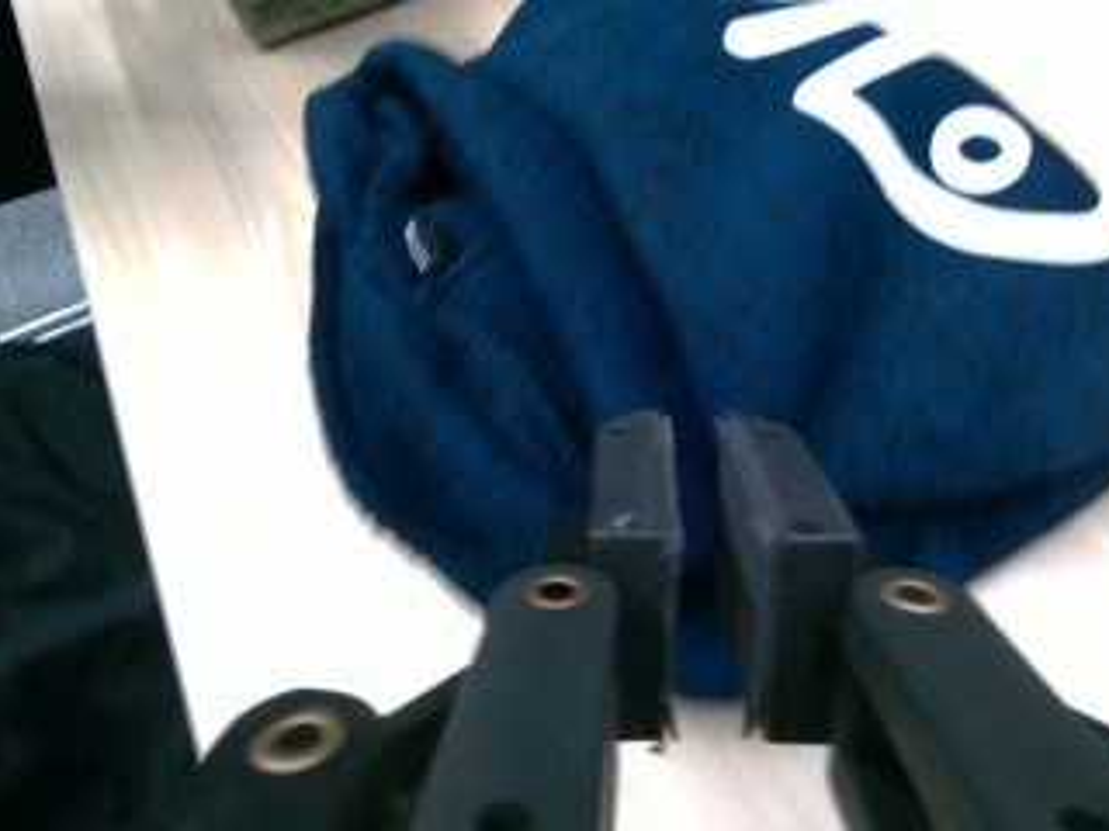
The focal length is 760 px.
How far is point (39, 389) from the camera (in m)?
0.33
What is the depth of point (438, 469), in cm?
15.2
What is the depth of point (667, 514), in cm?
7.7
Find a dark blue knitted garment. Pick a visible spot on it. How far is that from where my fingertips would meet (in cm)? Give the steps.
Where the fingertips would meet: at (675, 459), depth ≈ 11.2 cm
Dark blue knitted garment: at (701, 212), depth ≈ 14.3 cm
Ahead = object depth − fingertip depth = 14.3 − 11.2 = 3.1 cm
Right of the fingertips ≈ 0.7 cm
Down from the fingertips ≈ -4.5 cm
Distance = √(ahead² + right² + down²) = √(3.1² + 0.7² + (-4.5)²) = 5.5 cm
